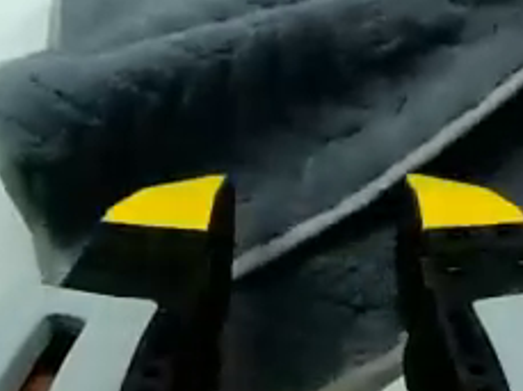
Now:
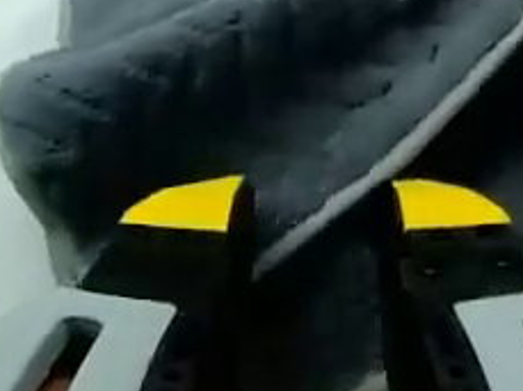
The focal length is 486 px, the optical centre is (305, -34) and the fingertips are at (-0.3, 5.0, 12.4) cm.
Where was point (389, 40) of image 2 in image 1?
[366, 85]
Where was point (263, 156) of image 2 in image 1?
[241, 173]
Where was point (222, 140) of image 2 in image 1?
[208, 158]
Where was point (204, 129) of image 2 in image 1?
[191, 144]
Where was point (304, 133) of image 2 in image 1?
[283, 155]
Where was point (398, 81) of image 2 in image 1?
[369, 124]
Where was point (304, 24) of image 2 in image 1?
[290, 57]
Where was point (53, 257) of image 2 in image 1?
[38, 252]
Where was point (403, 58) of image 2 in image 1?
[376, 103]
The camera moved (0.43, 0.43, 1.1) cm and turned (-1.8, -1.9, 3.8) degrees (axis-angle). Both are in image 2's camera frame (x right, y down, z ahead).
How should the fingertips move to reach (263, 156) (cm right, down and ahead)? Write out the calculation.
In image 1: (241, 173)
Lens distortion: too large to triangulate
Estimated depth: about 13.5 cm
Right of the camera: about -1.2 cm
Down from the camera: about 5.6 cm
Offset = (right, down, depth) - fingertips = (-1.2, 5.6, 13.5) - (-0.3, 5.0, 12.4) = (-0.9, 0.6, 1.1) cm
If I closed now, would that point be between the fingertips? maybe
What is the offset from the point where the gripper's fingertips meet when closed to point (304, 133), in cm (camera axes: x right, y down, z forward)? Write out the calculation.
In image 1: (283, 155)
Lens distortion: too large to triangulate
Estimated depth: about 13.7 cm
Right of the camera: about 0.0 cm
Down from the camera: about 4.9 cm
Offset = (right, down, depth) - fingertips = (0.0, 4.9, 13.7) - (-0.3, 5.0, 12.4) = (0.3, -0.1, 1.3) cm
If I closed now, would that point be between the fingertips? maybe
